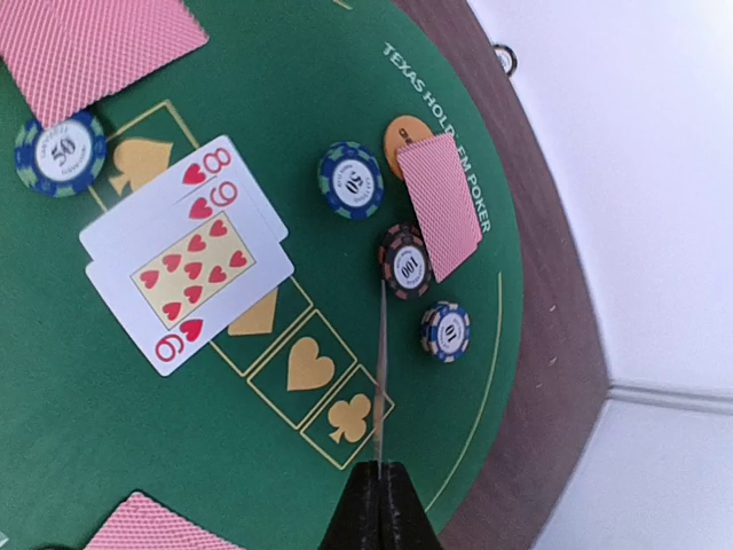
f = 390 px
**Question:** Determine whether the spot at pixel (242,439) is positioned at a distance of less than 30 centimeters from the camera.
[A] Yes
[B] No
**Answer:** A

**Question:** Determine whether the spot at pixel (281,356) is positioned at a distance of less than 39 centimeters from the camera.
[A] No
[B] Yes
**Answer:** B

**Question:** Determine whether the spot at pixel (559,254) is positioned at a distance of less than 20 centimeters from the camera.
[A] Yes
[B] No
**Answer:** B

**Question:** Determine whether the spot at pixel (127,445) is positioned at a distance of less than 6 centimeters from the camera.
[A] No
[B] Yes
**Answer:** A

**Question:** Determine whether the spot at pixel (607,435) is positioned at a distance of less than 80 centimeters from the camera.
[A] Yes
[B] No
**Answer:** A

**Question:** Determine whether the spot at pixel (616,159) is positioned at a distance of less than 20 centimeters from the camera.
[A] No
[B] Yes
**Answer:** A

